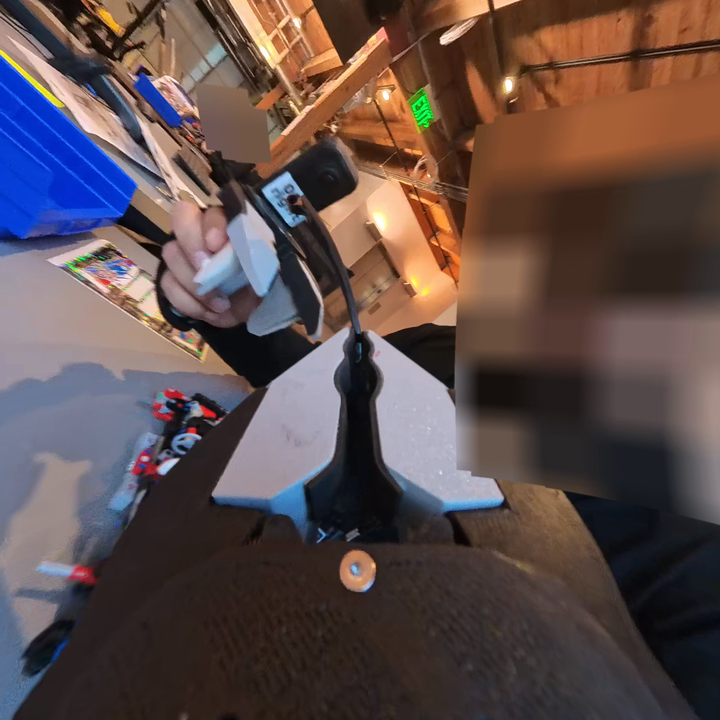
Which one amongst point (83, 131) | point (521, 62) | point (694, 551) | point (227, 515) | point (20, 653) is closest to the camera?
point (227, 515)

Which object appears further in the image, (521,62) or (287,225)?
(521,62)

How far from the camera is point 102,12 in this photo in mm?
4397

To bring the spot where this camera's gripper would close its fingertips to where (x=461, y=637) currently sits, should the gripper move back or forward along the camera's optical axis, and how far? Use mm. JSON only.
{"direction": "back", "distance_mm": 109}

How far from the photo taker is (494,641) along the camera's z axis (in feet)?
0.140

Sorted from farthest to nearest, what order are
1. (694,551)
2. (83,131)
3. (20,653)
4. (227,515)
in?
(83,131) > (694,551) > (20,653) > (227,515)

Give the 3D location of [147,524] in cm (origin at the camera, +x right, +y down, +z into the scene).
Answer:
(-4.2, 3.3, 6.0)

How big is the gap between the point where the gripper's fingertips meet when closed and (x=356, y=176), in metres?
0.175

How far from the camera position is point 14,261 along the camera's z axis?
1.007 feet

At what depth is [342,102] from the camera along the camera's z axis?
3.291 m

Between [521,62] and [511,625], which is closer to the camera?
[511,625]

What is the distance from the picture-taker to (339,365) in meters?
0.105

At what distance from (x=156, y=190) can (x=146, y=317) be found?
334 millimetres

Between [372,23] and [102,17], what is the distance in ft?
14.227

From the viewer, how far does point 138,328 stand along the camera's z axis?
393 mm

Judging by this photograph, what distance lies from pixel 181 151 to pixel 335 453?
1365 mm

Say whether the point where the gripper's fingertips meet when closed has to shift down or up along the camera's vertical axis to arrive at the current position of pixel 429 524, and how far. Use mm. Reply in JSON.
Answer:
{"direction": "down", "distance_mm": 47}

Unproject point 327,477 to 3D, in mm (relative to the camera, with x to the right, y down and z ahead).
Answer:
(-7, 27, 70)

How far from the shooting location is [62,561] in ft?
0.597

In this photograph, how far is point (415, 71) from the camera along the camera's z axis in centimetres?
337.4

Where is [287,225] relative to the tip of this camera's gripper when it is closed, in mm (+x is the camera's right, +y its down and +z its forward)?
(-69, -113, 136)

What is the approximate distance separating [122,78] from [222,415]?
8.549ft

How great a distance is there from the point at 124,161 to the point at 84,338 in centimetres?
44.8

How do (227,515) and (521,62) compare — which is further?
(521,62)

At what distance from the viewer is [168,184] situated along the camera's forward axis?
2.001ft

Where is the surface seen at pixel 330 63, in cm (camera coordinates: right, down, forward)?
(-46.3, -472.7, 481.7)

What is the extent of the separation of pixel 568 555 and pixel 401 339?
46.8 cm
